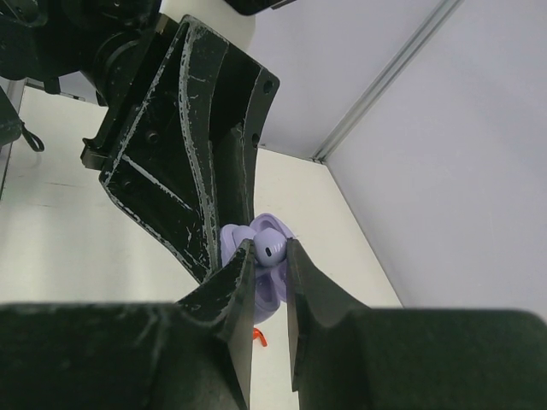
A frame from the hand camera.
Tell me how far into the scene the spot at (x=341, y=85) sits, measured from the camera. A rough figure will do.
Approximately 84 centimeters
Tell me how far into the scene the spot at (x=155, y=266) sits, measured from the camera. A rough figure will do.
Approximately 46 centimeters
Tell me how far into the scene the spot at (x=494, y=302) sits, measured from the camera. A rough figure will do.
Approximately 60 centimeters
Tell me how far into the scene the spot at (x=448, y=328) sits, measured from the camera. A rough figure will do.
Approximately 3 centimeters
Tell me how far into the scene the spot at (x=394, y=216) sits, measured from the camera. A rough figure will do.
Approximately 79 centimeters
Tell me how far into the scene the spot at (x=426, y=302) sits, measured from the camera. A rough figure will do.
Approximately 71 centimeters
